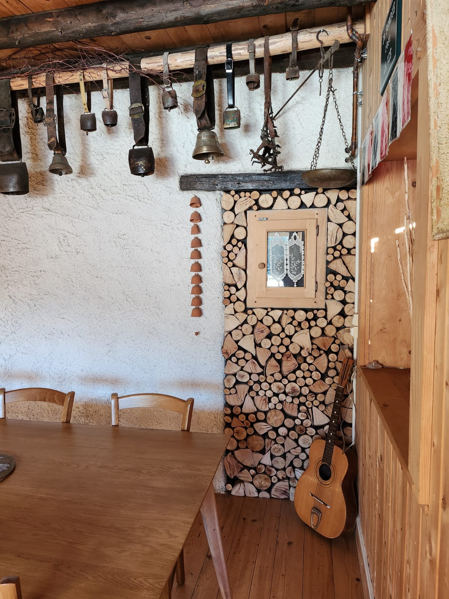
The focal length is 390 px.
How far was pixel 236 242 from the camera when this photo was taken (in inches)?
103

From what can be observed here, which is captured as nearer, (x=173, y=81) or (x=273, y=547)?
(x=273, y=547)

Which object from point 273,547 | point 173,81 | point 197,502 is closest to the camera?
point 197,502

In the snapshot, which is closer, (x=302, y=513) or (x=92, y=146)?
(x=302, y=513)

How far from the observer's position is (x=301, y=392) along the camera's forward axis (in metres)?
2.57

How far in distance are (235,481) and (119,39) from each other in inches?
118

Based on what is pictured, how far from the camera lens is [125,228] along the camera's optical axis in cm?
279

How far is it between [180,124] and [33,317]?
1817mm

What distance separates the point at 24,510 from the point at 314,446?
5.40ft

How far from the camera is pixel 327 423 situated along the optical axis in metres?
2.55

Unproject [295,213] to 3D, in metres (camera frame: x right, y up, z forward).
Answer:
(0.46, 0.56, 2.52)

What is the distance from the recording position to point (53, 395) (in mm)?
2061

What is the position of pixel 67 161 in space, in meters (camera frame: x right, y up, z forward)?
(-1.08, 0.96, 2.69)

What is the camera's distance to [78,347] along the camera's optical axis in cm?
296

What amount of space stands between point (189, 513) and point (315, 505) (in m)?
1.32

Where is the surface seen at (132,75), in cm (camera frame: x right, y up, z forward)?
(-57, 139, 241)

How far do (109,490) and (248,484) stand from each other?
1.53m

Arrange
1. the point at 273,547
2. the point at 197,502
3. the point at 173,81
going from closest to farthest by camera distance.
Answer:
the point at 197,502 < the point at 273,547 < the point at 173,81

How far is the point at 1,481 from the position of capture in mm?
1454

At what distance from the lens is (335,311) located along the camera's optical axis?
2.51 meters

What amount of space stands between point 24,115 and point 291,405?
2.86m

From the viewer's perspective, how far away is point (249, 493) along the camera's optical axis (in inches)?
105

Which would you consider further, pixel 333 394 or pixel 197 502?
pixel 333 394
